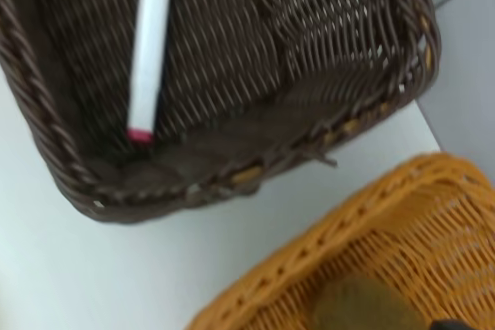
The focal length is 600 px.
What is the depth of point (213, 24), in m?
0.358
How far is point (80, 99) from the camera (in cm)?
34.2
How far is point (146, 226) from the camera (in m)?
0.351
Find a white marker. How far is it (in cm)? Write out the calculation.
Pixel: (153, 8)
Edge pixels: (134, 48), (164, 51)
Span in the image = √((164 - 134)² + (51 - 48)²) = 30 px
True span ≈ 1.7 cm
Depth = focal length · true span / span in the image = 600 · 1.7 / 30 = 34.0 cm
